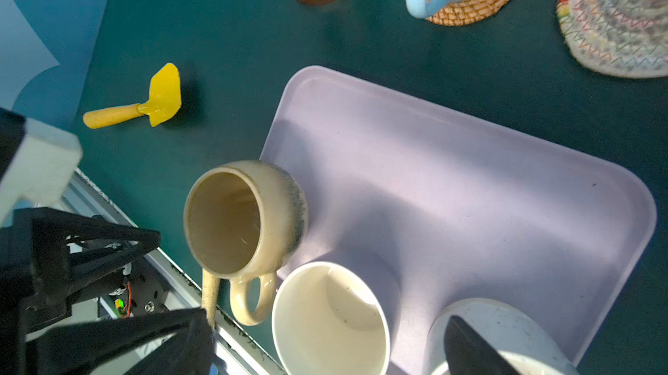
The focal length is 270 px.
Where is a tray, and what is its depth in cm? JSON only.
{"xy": [487, 212], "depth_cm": 21.9}
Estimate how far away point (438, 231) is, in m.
0.233
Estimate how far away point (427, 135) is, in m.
0.240
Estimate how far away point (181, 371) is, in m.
0.072
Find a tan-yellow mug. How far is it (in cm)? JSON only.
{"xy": [268, 230], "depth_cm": 20.4}
